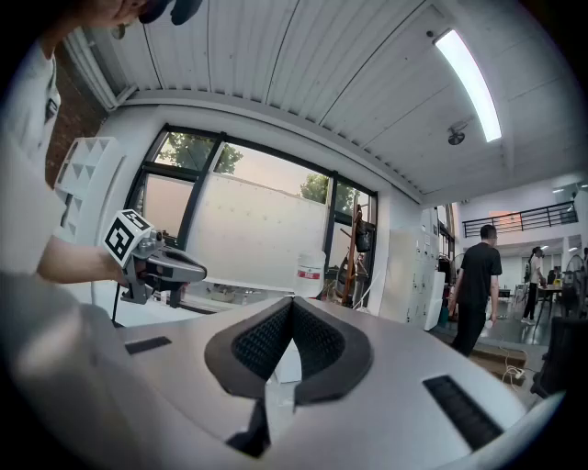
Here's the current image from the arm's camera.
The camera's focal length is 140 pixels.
**Range to the stand near [351, 262]?**
Somewhere near 2.8 feet.

**Range to pixel [230, 172]?**
Somewhere near 5.3 feet.

**Range to pixel [386, 212]?**
Somewhere near 6.6 feet.

**Range to pixel [347, 238]?**
Somewhere near 7.0 feet.

